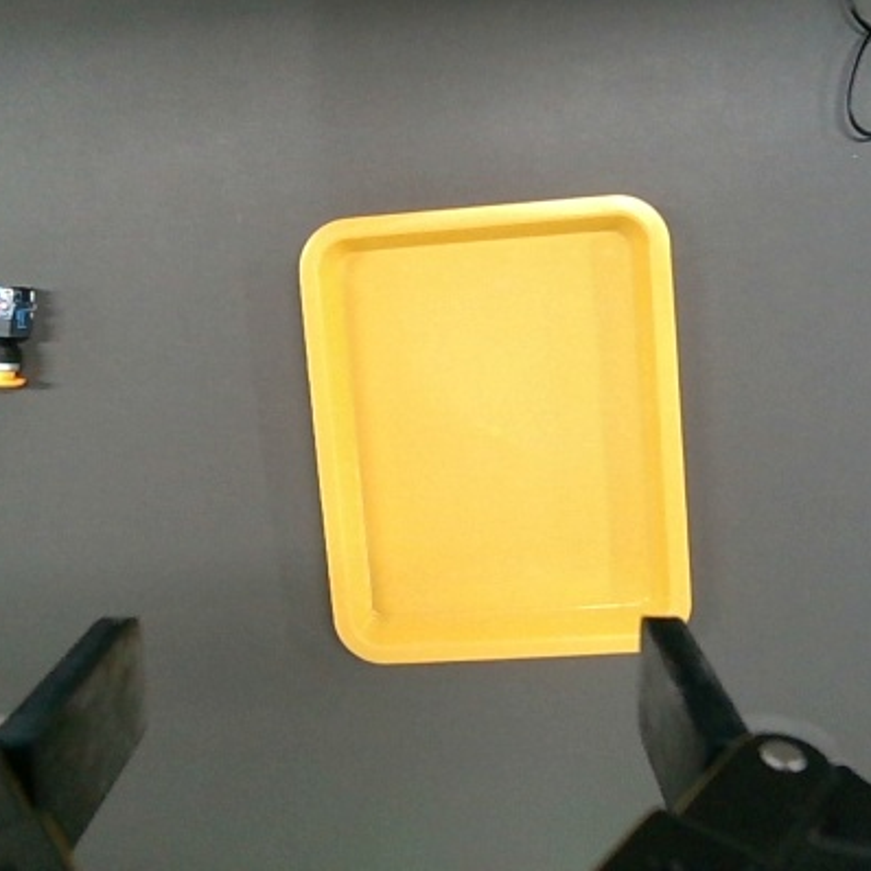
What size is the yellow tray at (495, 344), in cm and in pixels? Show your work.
Physical size ≈ 33.2 cm
Edges: (480, 209), (516, 656)
Apparent size = √((516 - 480)² + (656 - 209)²) = 448 px
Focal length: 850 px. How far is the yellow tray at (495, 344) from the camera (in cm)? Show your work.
Distance from the camera = focal length · physical size / apparent size = 850 · 33.2 / 448 = 63.0 cm
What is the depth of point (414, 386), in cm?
64.5
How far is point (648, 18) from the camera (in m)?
0.61
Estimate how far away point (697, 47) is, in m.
0.61
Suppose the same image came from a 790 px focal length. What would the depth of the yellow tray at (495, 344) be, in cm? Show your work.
Distance from the camera = focal length · physical size / apparent size = 790 · 33.2 / 448 = 58.5 cm
